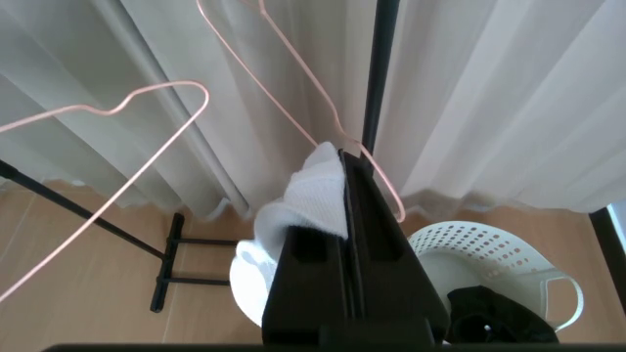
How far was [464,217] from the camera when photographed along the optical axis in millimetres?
1369

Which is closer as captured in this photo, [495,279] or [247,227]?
[495,279]

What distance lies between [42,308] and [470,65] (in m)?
1.750

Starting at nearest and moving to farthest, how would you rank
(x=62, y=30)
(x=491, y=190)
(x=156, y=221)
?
(x=62, y=30) → (x=491, y=190) → (x=156, y=221)

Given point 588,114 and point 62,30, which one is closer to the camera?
point 62,30

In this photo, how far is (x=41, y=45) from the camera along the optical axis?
64.2cm

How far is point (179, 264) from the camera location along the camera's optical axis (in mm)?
1351

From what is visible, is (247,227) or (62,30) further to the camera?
(247,227)

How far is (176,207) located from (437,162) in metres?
1.129

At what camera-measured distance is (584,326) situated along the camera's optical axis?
3.766ft

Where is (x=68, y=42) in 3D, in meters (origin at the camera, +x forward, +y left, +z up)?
(0.649, 0.500, 0.277)

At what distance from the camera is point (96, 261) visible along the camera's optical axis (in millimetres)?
1379

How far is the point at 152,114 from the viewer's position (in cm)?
88.5

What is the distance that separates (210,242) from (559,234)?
4.821ft

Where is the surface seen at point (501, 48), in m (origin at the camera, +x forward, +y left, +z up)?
(0.626, -0.377, 0.255)

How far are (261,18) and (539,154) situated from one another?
0.892 m

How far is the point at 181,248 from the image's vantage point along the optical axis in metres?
1.382

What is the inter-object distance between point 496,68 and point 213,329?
4.101 ft

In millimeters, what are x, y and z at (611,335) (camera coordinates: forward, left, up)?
(1127, -1074, -569)

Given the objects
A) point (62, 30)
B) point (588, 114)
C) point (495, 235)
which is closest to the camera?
point (62, 30)

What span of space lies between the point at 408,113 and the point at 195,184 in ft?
2.695

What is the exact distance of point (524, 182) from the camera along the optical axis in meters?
1.129

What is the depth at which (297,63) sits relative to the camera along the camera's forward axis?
28.39 inches
